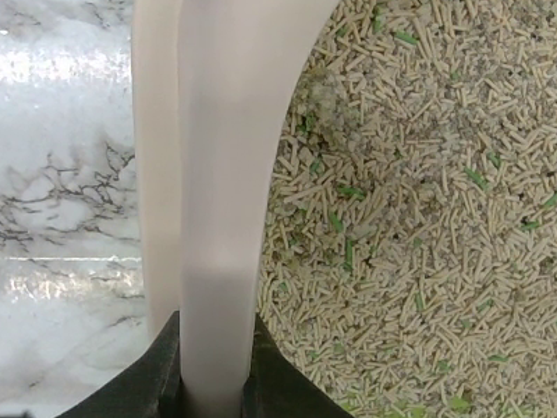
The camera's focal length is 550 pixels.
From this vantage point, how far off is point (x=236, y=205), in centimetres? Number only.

9

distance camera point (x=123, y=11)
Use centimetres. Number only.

22

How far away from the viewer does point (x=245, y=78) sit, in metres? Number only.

0.09

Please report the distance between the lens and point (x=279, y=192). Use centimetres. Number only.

22

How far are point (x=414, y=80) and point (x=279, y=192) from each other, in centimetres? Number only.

7

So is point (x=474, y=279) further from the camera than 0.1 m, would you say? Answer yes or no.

yes

